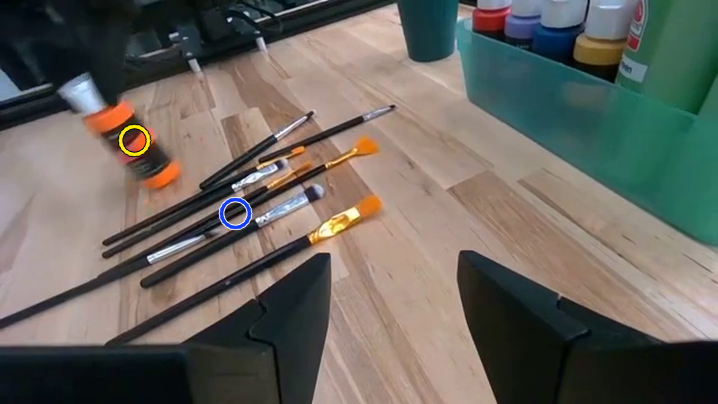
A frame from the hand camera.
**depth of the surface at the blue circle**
roughly 28cm

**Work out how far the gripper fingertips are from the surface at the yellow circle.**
roughly 28cm

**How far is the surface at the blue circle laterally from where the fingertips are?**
11cm left

